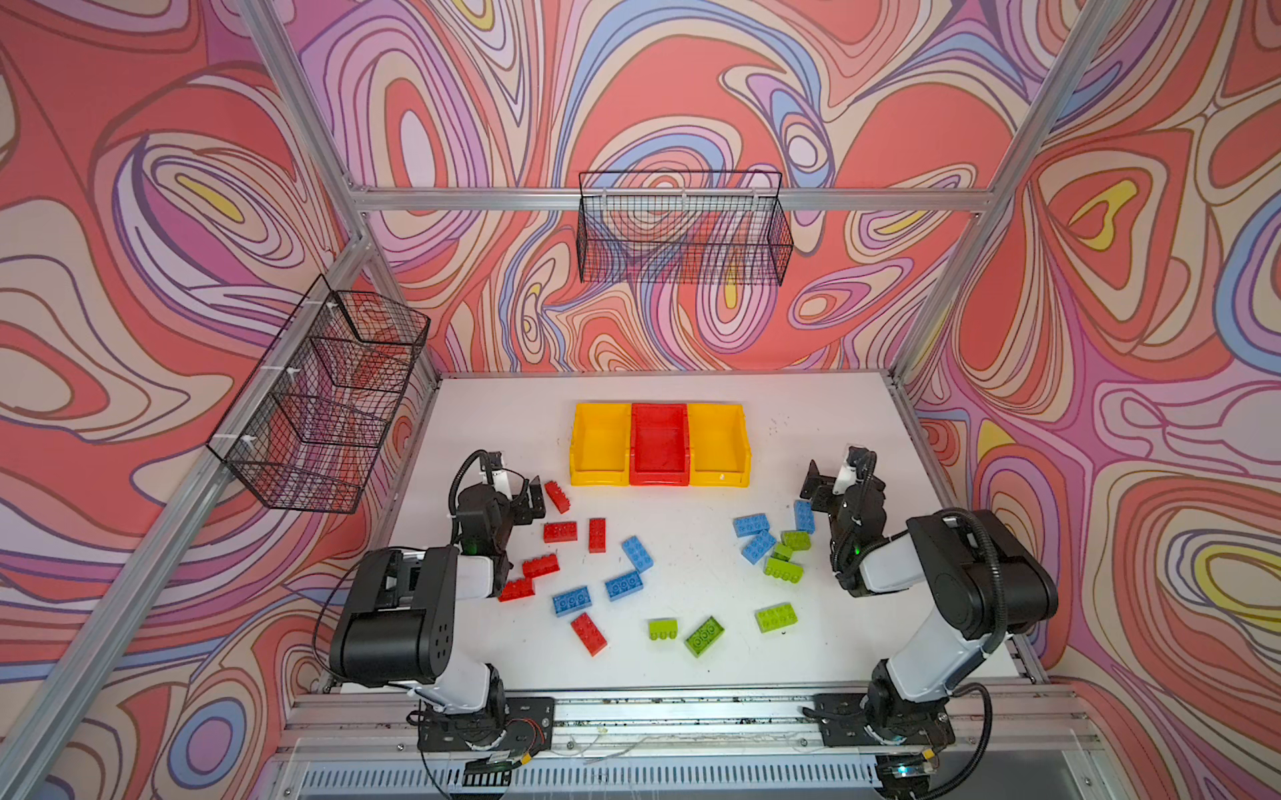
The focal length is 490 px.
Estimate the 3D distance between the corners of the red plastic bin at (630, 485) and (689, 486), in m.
0.120
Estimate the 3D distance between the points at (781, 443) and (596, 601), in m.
0.542
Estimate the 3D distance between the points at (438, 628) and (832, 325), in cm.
106.5
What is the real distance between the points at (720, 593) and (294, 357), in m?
0.793
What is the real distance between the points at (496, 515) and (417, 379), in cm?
63.9
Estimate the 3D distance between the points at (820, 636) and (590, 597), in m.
0.405
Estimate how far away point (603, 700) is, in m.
0.775
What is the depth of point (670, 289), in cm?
111.6
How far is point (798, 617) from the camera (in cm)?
85.5
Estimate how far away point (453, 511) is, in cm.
71.6
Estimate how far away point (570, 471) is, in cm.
100.0
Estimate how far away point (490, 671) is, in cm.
66.6
